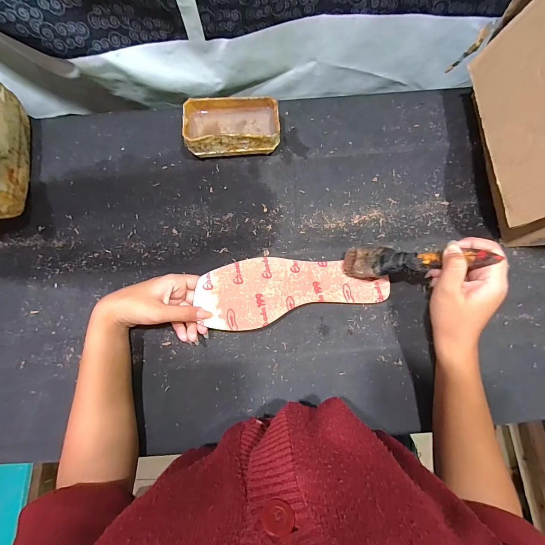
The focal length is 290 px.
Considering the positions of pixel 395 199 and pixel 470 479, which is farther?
pixel 395 199

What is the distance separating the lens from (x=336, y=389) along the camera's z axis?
35.2 cm

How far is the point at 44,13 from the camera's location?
459mm

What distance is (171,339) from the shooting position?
37.0 cm

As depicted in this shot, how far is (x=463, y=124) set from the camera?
431 millimetres

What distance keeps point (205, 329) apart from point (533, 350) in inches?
15.90

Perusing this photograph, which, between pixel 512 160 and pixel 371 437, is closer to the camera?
pixel 371 437

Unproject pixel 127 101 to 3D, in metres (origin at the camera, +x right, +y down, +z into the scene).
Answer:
(-0.304, -0.359, 0.618)

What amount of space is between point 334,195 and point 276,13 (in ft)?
1.159

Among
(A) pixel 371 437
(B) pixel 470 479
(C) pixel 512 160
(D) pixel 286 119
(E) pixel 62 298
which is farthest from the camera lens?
(D) pixel 286 119

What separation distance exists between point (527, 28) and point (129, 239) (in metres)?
0.542

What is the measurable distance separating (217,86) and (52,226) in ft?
1.368

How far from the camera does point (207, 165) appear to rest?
0.418 metres

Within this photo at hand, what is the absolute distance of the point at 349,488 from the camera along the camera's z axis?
0.629 ft

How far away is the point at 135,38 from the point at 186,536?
2.254 ft

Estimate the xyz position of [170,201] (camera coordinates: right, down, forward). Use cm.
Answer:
(-15.0, -10.5, 43.4)

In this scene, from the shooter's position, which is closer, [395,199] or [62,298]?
[62,298]

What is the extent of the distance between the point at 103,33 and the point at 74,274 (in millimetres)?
421

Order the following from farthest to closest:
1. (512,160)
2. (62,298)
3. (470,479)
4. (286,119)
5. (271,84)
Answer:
(271,84)
(286,119)
(62,298)
(512,160)
(470,479)

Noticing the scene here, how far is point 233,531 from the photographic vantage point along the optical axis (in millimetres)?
175

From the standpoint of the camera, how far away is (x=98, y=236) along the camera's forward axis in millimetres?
435

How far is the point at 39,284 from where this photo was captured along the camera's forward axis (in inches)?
15.10

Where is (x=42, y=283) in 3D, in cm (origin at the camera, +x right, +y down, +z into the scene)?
(-30.1, 1.4, 38.4)
